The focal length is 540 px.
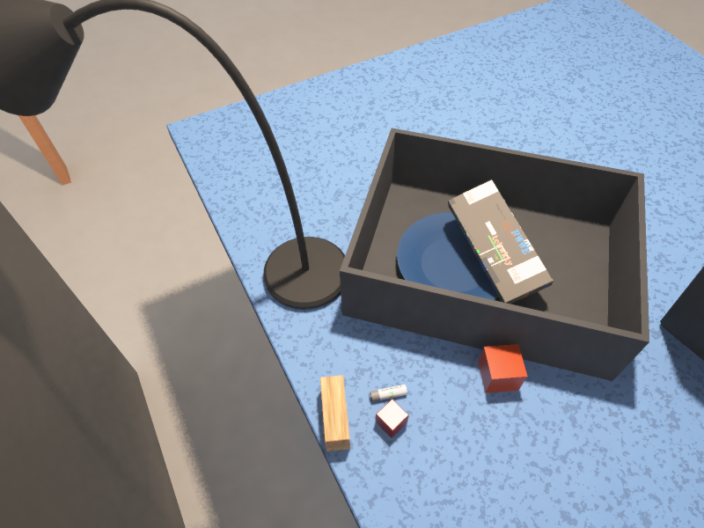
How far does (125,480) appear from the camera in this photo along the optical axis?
3.589ft

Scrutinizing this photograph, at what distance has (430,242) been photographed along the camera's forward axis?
35.68 inches

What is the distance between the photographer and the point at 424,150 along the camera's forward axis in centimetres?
91.3

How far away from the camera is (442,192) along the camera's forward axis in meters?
0.98

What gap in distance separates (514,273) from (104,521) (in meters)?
0.76

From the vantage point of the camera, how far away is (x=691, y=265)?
0.88 m

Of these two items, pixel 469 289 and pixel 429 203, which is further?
pixel 429 203

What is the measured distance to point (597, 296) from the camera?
84.8cm

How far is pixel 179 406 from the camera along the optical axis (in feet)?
5.42

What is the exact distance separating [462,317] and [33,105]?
57.1 cm

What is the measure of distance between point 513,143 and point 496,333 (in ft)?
1.51

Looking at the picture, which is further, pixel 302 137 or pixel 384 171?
pixel 302 137

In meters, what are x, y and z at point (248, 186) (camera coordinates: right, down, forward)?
(-0.189, -0.143, 0.996)

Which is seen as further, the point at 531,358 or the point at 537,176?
the point at 537,176

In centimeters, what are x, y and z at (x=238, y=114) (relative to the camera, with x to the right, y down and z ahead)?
(-23.3, -30.5, 111.1)

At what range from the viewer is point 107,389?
1.26 meters

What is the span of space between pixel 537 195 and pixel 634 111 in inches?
14.63
